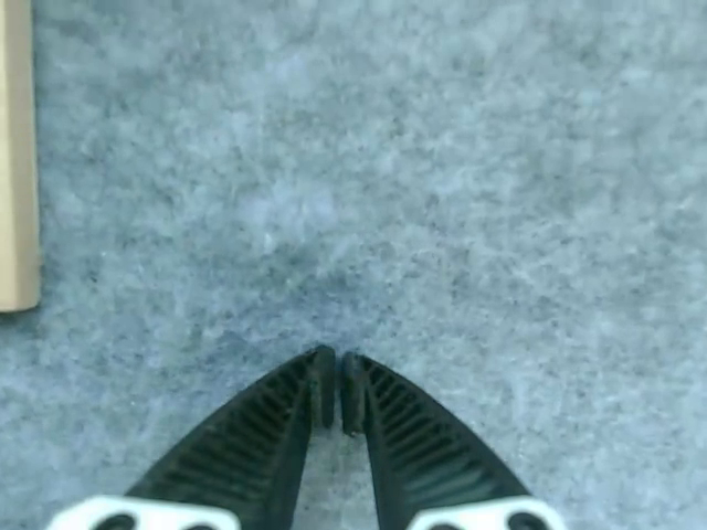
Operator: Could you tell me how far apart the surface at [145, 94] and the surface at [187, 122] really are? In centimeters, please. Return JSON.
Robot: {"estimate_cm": 1.1}
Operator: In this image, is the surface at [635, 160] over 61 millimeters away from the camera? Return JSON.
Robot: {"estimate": true}
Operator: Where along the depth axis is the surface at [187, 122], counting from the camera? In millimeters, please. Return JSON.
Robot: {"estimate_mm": 110}
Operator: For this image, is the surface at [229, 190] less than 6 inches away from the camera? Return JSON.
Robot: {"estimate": true}
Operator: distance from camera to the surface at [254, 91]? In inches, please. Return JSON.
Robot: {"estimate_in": 4.3}
